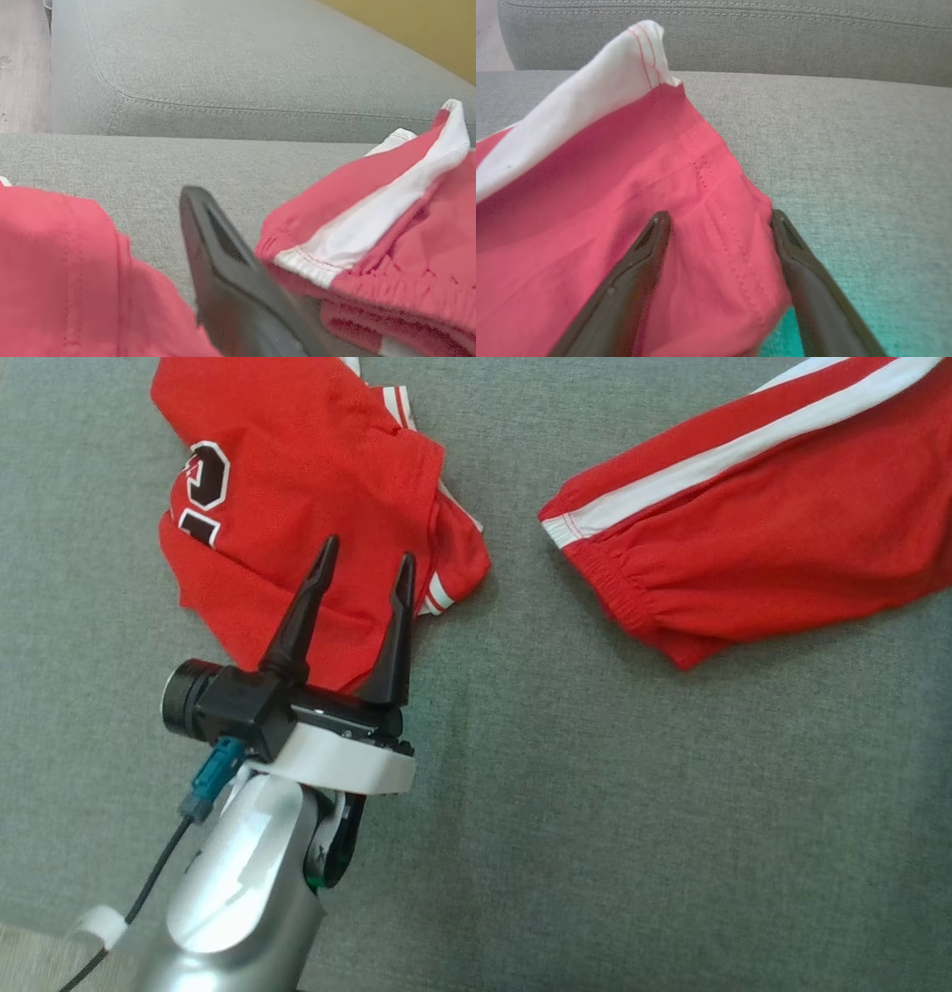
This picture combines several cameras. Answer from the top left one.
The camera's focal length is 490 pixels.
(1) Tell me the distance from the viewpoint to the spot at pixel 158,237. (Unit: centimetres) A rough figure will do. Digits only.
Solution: 24
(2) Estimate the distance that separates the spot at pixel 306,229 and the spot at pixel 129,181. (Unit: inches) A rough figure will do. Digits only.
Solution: 4
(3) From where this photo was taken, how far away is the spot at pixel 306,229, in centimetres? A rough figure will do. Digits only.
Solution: 22
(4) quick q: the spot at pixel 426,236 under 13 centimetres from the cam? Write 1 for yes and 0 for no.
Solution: 0
